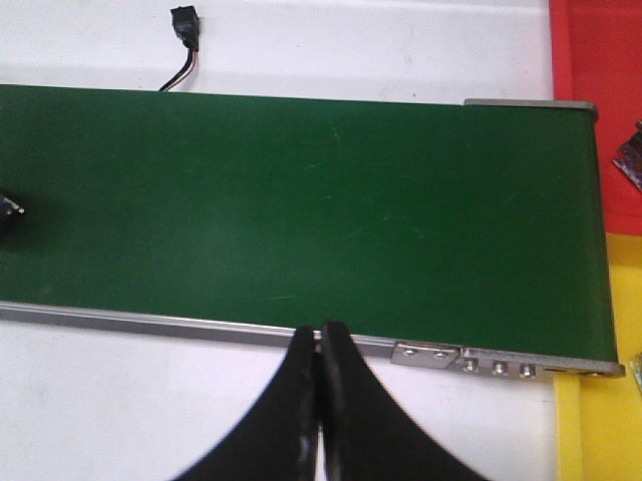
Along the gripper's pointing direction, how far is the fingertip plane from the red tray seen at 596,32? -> 0.340 m
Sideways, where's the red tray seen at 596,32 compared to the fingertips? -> Right by 0.221 m
